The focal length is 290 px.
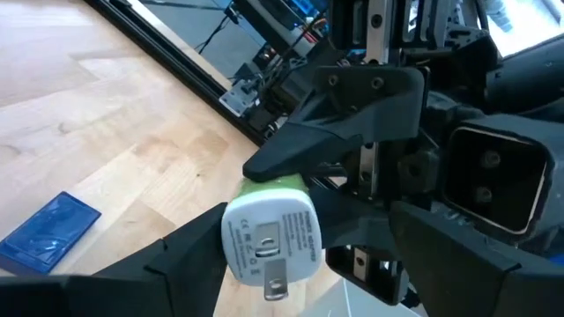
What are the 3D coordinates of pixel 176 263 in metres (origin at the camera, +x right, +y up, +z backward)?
(-0.024, -0.023, -0.063)

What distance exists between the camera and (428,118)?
142 mm

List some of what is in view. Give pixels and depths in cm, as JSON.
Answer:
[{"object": "flat blue rectangle", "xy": [48, 230], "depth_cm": 20.3}]

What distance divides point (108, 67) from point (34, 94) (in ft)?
0.436

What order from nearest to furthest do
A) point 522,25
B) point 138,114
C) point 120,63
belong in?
point 138,114, point 120,63, point 522,25

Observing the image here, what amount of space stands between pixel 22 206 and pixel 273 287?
23.8cm

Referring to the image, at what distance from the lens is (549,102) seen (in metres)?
0.153

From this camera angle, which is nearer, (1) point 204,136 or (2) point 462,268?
(2) point 462,268

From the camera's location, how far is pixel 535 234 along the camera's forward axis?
119 mm

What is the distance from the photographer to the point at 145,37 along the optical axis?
509 millimetres

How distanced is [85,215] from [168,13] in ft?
12.137

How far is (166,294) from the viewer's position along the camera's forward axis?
5.9cm

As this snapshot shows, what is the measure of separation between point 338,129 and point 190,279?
0.258 feet

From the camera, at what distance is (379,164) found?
15.2 cm

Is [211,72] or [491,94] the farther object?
[211,72]

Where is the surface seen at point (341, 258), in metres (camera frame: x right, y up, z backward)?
(0.039, -0.065, -0.192)

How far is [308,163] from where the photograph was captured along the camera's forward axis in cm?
11.2

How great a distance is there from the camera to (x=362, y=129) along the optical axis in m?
0.122
